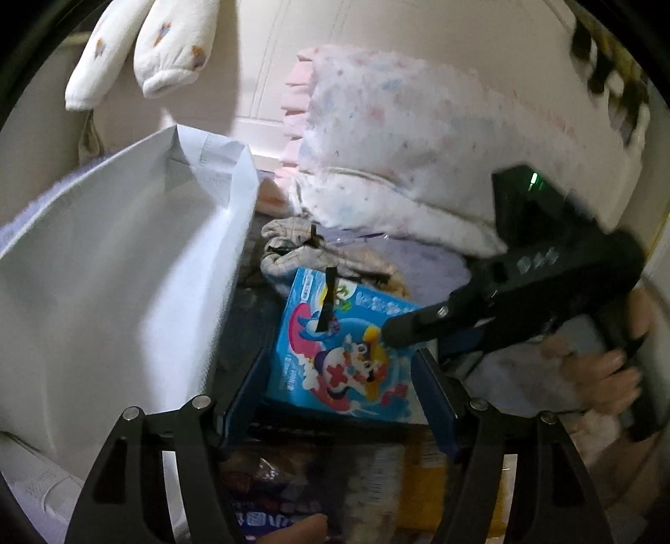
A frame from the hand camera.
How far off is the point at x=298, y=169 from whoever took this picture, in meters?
~0.398 meters

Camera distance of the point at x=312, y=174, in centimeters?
~36.8 centimeters

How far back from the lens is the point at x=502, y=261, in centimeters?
~10.1 centimeters

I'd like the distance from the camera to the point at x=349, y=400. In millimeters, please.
~123 millimeters

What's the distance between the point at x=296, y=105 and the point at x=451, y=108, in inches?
~9.6 inches

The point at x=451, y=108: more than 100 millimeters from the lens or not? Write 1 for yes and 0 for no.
1

